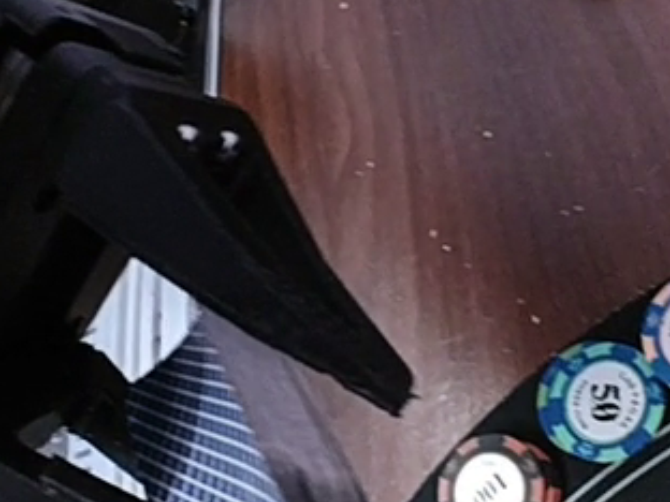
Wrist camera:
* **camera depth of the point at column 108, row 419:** 17.2 centimetres
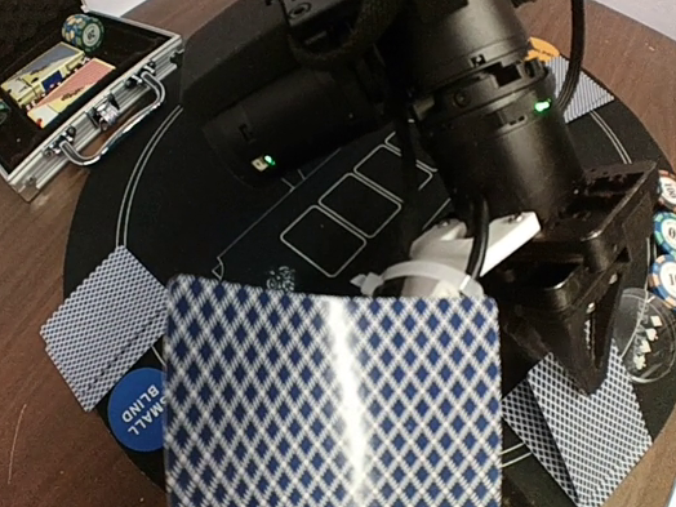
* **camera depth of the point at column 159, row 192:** 29.8 centimetres
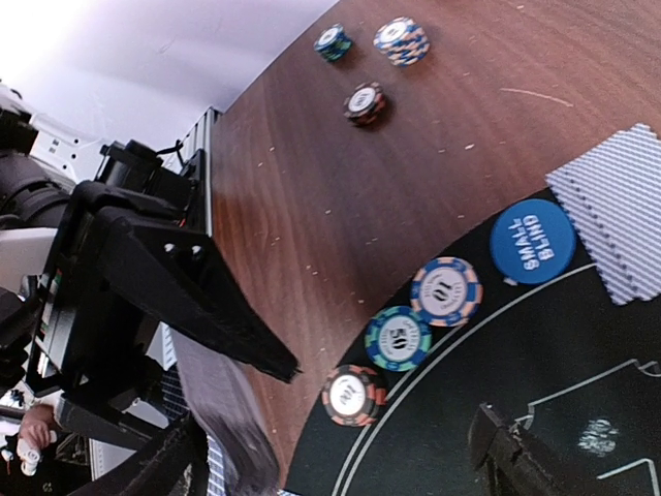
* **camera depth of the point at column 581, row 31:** 18.2 centimetres
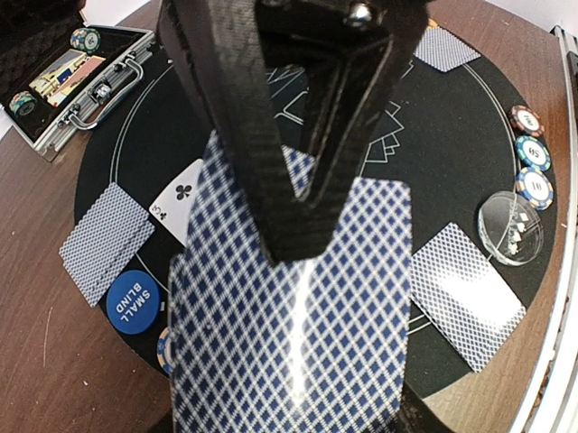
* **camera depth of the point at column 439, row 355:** 17.2 centimetres
